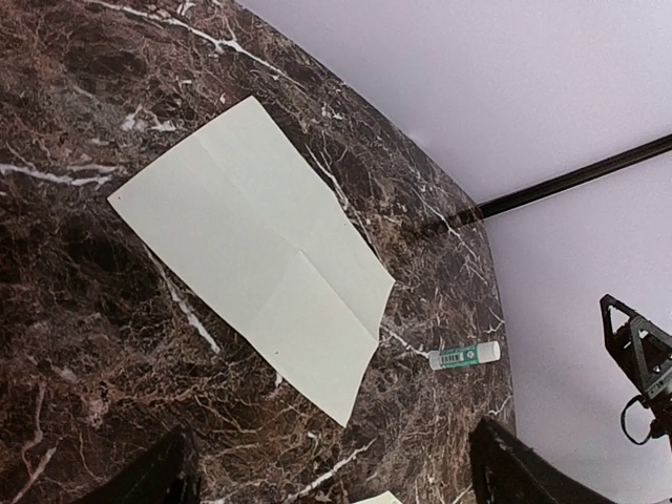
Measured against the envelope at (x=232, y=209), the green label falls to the right in the image.
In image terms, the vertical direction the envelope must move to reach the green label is down.
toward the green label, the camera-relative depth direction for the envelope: farther
